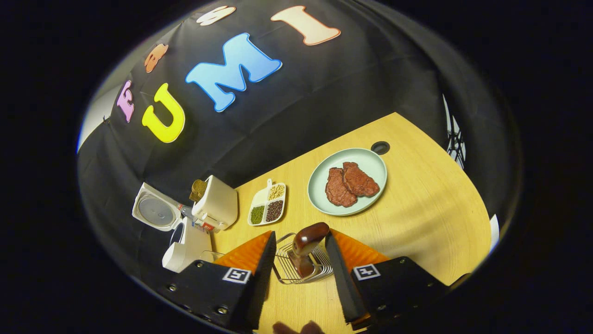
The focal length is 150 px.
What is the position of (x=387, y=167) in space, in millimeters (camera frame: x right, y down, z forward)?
(219, -8, 320)

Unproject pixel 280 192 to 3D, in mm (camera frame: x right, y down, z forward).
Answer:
(-57, 84, 480)

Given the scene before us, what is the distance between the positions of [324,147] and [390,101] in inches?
15.30

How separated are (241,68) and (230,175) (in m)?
0.608

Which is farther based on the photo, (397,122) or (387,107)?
(387,107)

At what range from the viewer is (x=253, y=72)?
0.440 meters

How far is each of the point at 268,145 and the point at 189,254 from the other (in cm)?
61.1

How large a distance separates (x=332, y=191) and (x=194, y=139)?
69.3cm

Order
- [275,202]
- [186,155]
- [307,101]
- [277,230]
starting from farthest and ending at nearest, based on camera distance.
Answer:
[186,155] > [307,101] > [275,202] > [277,230]

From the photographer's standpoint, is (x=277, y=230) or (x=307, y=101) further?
(x=307, y=101)

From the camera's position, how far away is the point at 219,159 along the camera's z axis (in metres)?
0.697

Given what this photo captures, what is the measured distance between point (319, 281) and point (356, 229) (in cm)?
14.6

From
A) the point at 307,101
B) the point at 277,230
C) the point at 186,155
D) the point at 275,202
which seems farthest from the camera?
the point at 186,155

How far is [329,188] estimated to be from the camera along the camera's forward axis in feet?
1.200

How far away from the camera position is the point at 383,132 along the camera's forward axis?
0.403m

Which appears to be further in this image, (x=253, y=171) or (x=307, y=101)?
(x=253, y=171)

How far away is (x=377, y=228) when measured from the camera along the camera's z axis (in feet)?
0.785

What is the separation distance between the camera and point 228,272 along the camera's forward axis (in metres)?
0.060

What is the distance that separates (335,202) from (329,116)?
416 millimetres

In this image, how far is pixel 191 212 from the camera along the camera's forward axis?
47.4 centimetres

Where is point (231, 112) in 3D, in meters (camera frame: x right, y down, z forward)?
(-0.285, -0.276, 0.549)

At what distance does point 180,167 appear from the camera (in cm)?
69.0

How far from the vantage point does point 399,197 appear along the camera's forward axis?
25.3 centimetres
